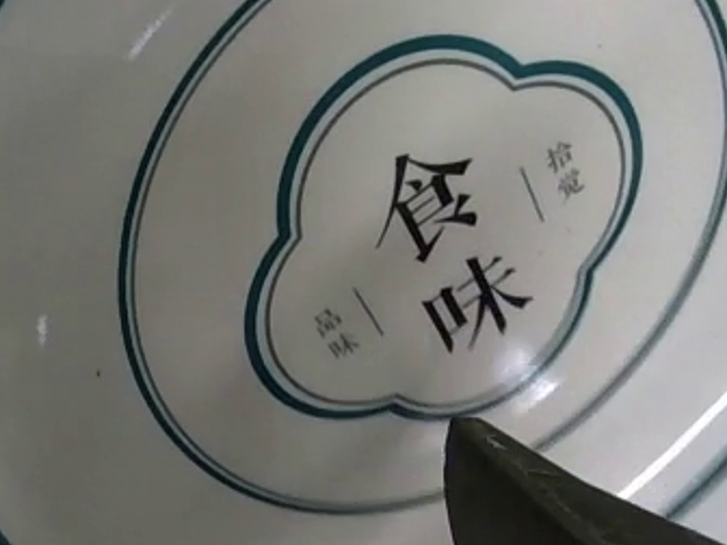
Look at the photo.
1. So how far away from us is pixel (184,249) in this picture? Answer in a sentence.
The scene depth at pixel (184,249) is 139mm.
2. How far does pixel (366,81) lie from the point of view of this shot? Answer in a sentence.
The z-distance from the camera to pixel (366,81) is 142mm.
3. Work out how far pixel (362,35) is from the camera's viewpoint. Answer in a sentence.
From the lens, pixel (362,35) is about 138mm away.
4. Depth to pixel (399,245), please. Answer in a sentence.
The range from the camera to pixel (399,245) is 161mm.
